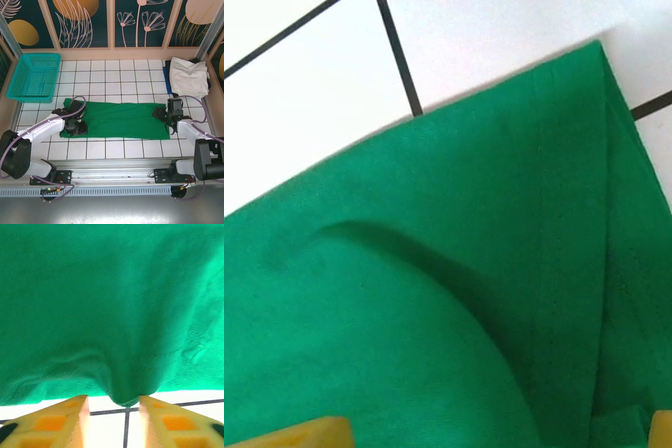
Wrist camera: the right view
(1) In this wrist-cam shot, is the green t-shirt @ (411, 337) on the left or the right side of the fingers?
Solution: Left.
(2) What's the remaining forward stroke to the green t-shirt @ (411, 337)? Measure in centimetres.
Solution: Approx. 5.2 centimetres.
